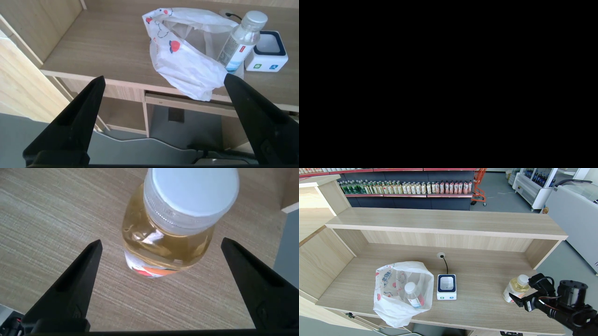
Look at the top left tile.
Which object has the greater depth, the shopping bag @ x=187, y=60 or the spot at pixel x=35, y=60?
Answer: the spot at pixel x=35, y=60
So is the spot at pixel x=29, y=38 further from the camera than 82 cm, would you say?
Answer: no
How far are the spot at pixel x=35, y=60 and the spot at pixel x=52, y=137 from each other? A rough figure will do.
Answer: ~49 cm
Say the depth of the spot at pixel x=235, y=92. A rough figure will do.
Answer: ~11 cm
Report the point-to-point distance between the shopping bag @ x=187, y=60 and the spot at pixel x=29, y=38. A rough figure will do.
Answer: ~43 cm
